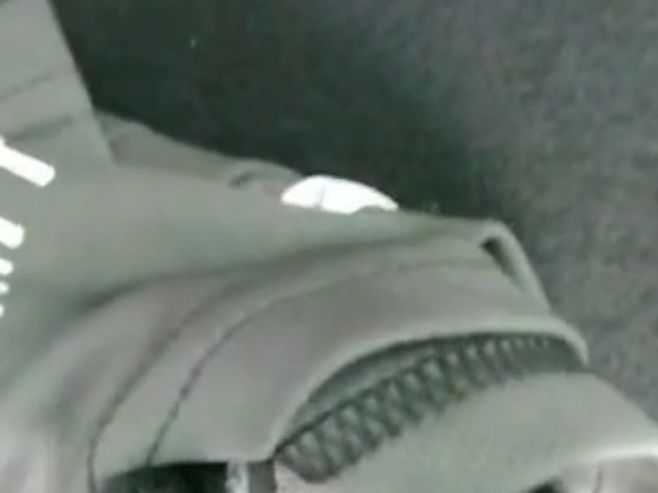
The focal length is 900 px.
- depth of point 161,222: 13.1 cm
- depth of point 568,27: 14.4 cm
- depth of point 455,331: 11.2 cm
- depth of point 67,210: 13.2 cm
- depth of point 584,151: 14.8 cm
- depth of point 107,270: 13.3 cm
